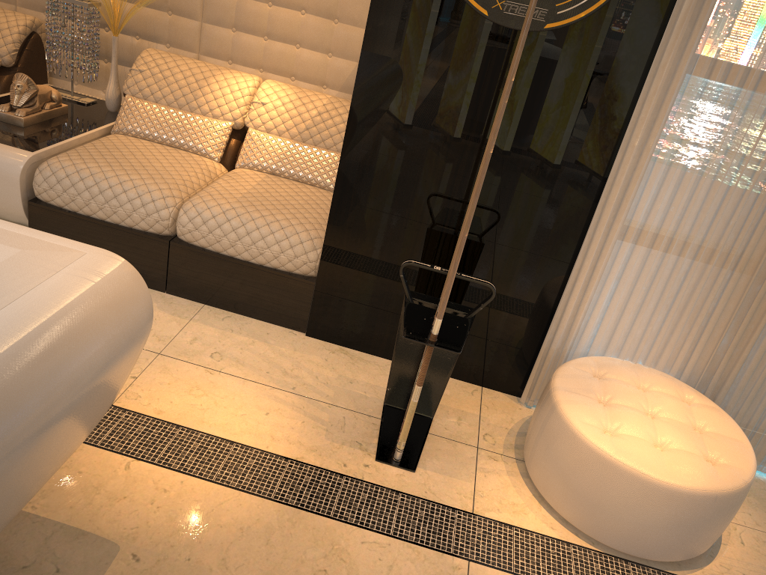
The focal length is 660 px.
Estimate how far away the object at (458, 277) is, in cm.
228.5
